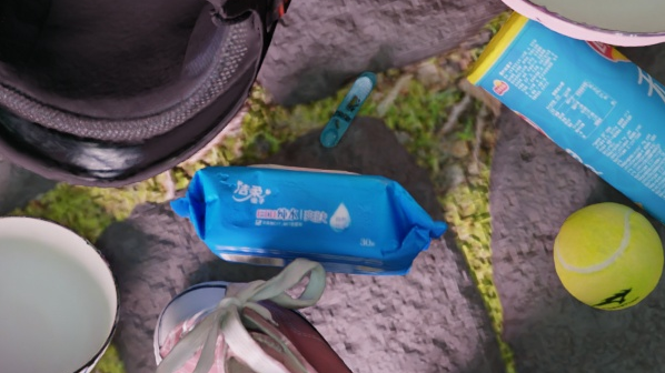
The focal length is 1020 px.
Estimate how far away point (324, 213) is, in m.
0.588
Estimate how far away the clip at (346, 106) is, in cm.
65.0
